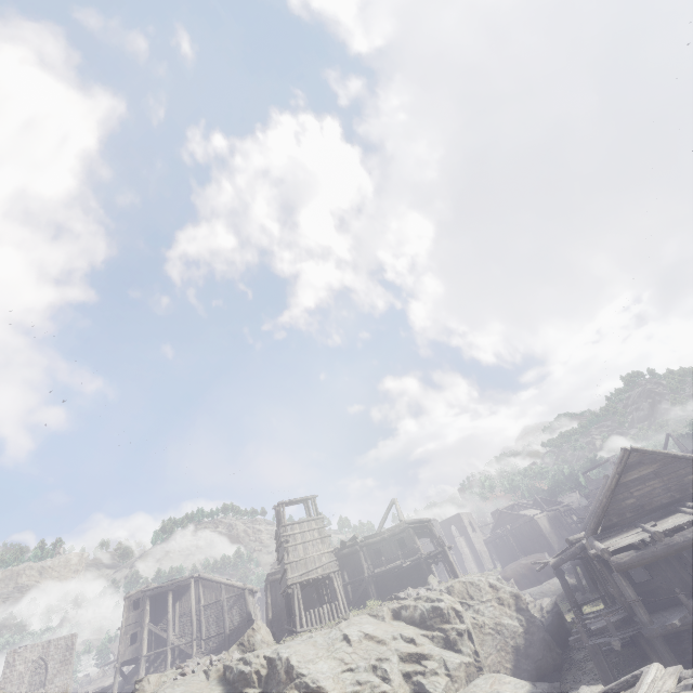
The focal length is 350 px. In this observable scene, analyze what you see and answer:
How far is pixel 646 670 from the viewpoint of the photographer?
9.52m

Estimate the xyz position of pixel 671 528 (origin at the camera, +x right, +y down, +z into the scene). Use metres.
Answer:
(13.87, 7.78, 14.77)

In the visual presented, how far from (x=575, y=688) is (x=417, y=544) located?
588 inches

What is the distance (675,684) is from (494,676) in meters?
12.4

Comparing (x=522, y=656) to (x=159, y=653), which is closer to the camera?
(x=522, y=656)

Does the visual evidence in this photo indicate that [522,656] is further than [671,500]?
Yes

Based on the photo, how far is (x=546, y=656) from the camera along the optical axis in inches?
776

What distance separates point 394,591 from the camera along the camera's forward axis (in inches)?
1180

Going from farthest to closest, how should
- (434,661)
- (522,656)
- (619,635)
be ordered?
(522,656) > (434,661) > (619,635)

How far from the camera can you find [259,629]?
20500 millimetres

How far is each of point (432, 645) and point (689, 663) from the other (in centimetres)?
1045

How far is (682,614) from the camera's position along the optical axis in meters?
13.2

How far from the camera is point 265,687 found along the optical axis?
47.6ft

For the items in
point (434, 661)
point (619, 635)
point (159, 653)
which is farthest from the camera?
point (159, 653)

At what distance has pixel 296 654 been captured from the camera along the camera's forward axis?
14.9m

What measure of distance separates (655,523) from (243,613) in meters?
39.0

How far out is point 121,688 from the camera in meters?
32.7

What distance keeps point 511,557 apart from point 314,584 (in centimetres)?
4762

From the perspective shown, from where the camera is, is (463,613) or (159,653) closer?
(463,613)

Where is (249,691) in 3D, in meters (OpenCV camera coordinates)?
(-4.02, 14.31, 14.38)

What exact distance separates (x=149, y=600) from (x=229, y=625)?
341 inches

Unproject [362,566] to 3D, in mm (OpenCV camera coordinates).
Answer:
(1345, 18879, 29688)

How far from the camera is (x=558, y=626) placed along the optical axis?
23.4 meters
